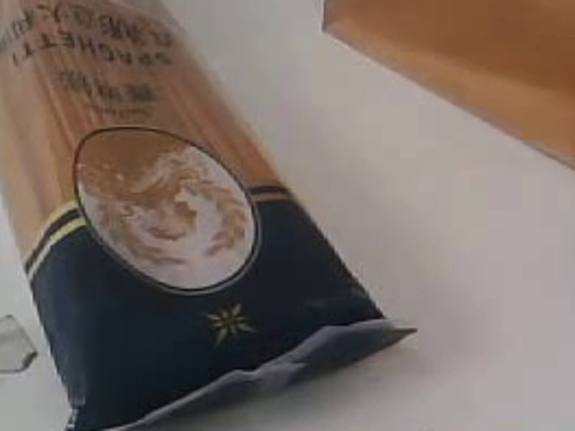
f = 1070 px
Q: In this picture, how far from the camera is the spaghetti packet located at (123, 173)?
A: ~334mm
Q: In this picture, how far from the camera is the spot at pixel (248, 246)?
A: ~321mm
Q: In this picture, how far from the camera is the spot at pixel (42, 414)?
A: ~299mm
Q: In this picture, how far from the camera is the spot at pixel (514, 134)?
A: ~411mm
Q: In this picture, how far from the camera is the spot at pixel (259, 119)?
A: ~409mm
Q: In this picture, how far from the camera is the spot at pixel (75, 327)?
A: ~292mm
